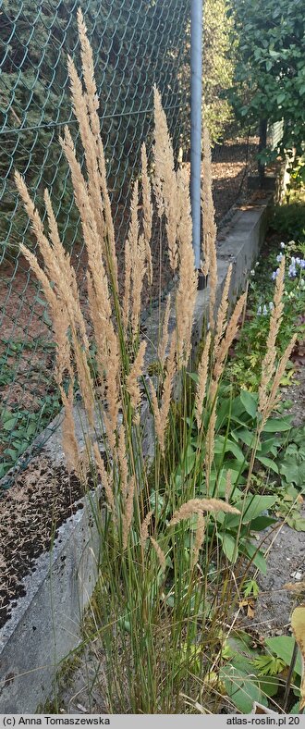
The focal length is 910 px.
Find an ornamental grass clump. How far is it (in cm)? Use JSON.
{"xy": [182, 471], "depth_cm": 190.0}
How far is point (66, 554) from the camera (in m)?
2.02
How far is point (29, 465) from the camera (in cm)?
227.2
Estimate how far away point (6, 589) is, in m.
1.90
